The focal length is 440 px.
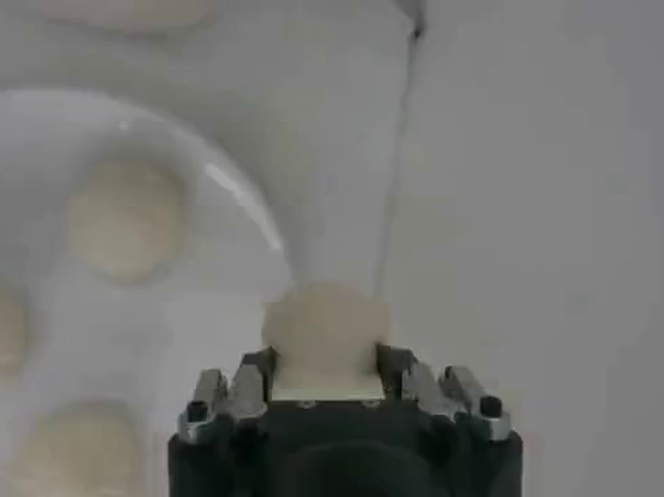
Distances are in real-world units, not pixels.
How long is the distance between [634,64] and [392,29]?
48.0 cm

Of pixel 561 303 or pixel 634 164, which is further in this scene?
pixel 634 164

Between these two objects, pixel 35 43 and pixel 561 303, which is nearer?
pixel 35 43

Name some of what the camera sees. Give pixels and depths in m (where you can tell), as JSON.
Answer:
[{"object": "white plate", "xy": [223, 182], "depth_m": 0.333}, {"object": "held bun", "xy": [325, 335]}]

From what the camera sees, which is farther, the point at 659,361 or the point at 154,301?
the point at 659,361

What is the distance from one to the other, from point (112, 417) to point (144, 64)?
26.1 centimetres

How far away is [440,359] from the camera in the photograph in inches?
19.27

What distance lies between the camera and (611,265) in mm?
671

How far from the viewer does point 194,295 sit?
0.34 meters

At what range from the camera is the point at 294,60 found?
0.39 metres

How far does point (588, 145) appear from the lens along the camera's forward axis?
2.115 feet

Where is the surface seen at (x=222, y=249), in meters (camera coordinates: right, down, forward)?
(-0.086, 0.001, 0.343)

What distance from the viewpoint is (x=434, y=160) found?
1.601ft

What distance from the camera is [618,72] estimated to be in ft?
2.24

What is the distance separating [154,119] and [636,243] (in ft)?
2.41

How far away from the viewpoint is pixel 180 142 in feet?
1.03

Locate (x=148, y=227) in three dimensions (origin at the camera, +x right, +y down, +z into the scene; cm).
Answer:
(-13.5, -1.5, 31.6)

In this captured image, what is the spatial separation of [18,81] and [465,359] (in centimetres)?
49.2
